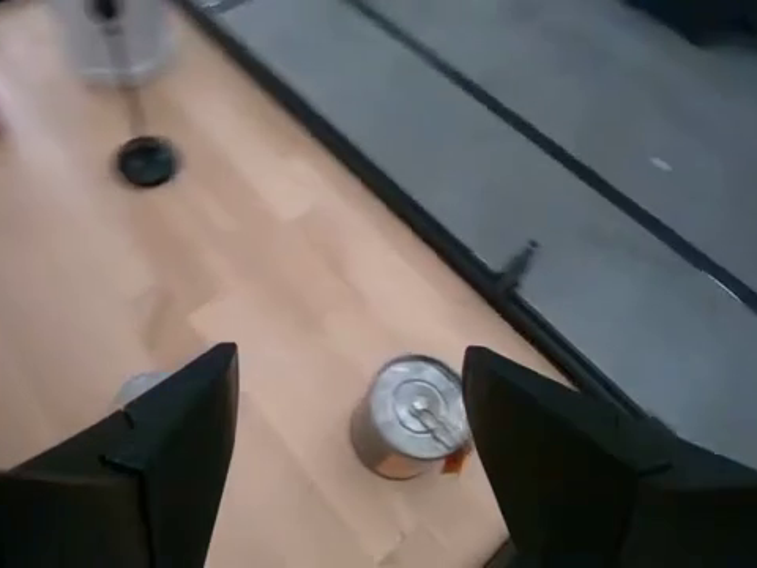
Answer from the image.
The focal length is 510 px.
I need the distance between the fingertips and the metal can seen at 413,414. (Unit: mm) No need to be exact. Answer in JSON. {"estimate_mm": 268}
